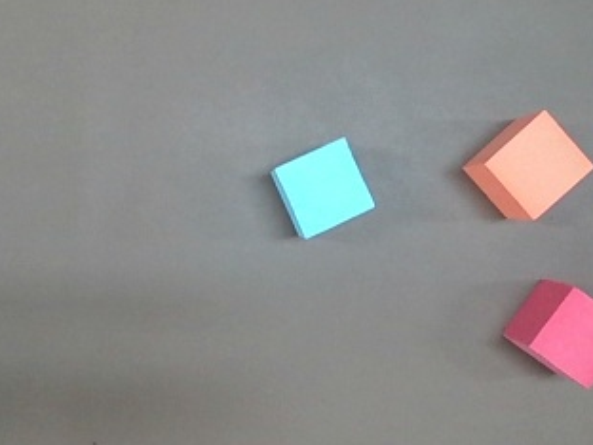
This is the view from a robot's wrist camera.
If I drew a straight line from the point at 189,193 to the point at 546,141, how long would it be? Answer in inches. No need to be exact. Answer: 11 in
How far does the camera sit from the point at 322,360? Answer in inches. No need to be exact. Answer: 25 in
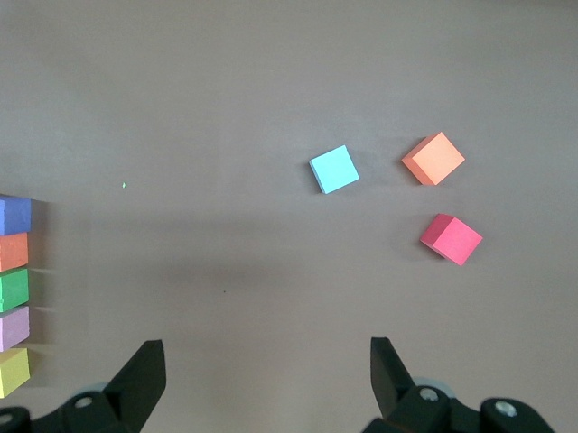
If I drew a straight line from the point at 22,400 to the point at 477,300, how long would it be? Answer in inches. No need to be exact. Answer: 35 in
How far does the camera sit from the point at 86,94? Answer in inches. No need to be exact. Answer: 24 in
